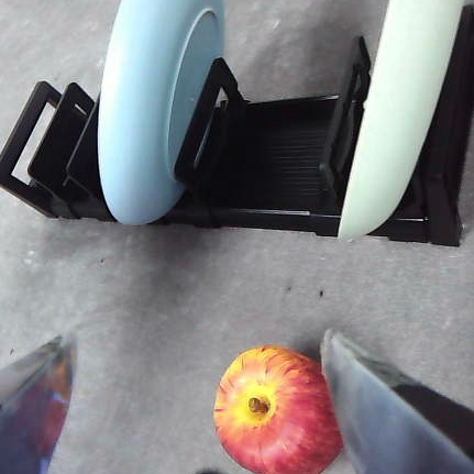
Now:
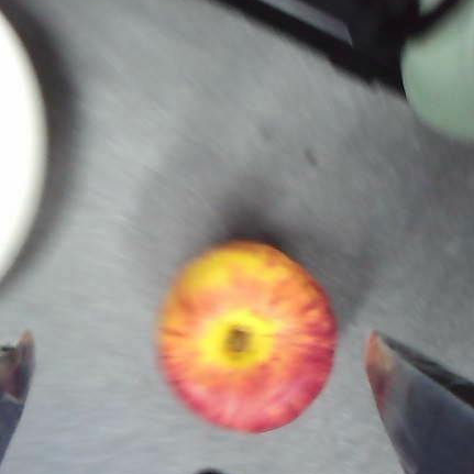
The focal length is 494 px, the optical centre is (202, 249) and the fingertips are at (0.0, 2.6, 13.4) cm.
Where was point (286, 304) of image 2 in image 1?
[274, 370]
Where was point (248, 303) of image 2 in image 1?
[254, 377]
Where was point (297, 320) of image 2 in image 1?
[284, 378]
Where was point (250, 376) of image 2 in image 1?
[266, 425]
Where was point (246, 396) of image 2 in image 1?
[266, 438]
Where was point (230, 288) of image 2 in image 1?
[243, 370]
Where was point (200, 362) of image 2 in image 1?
[235, 423]
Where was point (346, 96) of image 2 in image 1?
[334, 249]
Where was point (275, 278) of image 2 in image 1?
[266, 356]
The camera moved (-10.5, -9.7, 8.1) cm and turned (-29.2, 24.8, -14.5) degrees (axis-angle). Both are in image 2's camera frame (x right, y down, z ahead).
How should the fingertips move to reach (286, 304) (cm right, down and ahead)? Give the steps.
Match in image 1: (274, 370)
Lens distortion: small
Without the rotation = (274, 370) rotated by (29.2, -24.8, 14.5) degrees = (52, 97)
Parallax in x = 52 - 286 = -234 px
Pixels from centre = 52 - 202 = -150 px
Depth = (focal length * move right - pixels from centre * move ahead) / parallax = (494 * (-10.5) - (-150) * 8.1) / (-234) = (-5187 - (-1215)) / (-234) = -3972 / (-234) = 17.0 cm
Right of the camera = (x - centre x) * depth / focal length = (286 - 202) * 17.0 / 494 = 2.9 cm
Down from the camera = (y - centre y) * depth / focal length = (304 - 249) * 17.0 / 494 = 1.9 cm
Offset = (right, down, depth) - fingertips = (2.9, 1.9, 17.0) - (0.0, 2.6, 13.4) = (2.9, -0.7, 3.6) cm
Between the fingers? no
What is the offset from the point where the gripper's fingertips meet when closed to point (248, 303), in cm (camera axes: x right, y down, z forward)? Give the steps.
Match in image 1: (254, 377)
Lens distortion: small
Without the rotation = (254, 377) rotated by (29.2, -24.8, 14.5) degrees = (29, 98)
Parallax in x = 29 - 248 = -219 px
Pixels from centre = 29 - 202 = -173 px
Depth = (focal length * move right - pixels from centre * move ahead) / parallax = (494 * (-10.5) - (-173) * 8.1) / (-219) = (-5187 - (-1401.3)) / (-219) = -3785.7 / (-219) = 17.3 cm
Right of the camera = (x - centre x) * depth / focal length = (248 - 202) * 17.3 / 494 = 1.6 cm
Down from the camera = (y - centre y) * depth / focal length = (303 - 249) * 17.3 / 494 = 1.9 cm
Offset = (right, down, depth) - fingertips = (1.6, 1.9, 17.3) - (0.0, 2.6, 13.4) = (1.6, -0.7, 3.9) cm
Between the fingers? no
